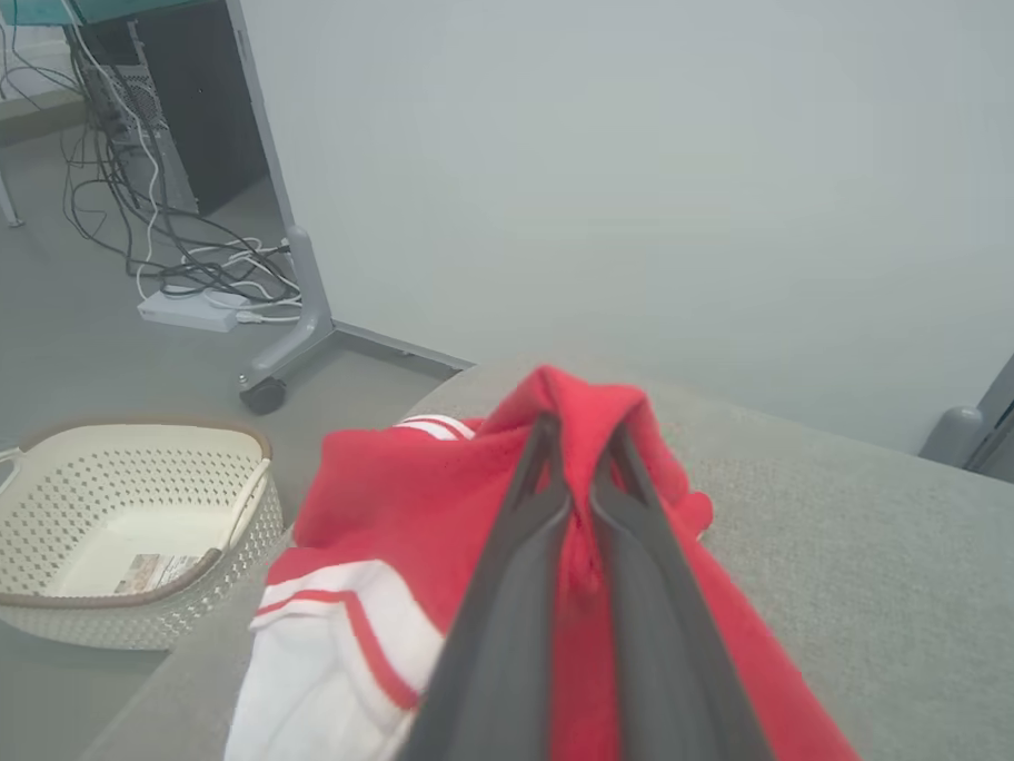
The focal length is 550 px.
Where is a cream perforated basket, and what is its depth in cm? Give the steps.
Location: (126, 523)
Opposite edges: (98, 647), (108, 422)
Apparent span = sqrt((108 - 98)**2 + (647 - 422)**2) = 225 px
Real span ~ 23.1 cm
Distance from the camera = focal length * real span / apparent span = 550 * 23.1 / 225 = 56.5 cm
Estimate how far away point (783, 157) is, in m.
0.508
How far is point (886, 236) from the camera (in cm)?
51.6
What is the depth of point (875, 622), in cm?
25.1
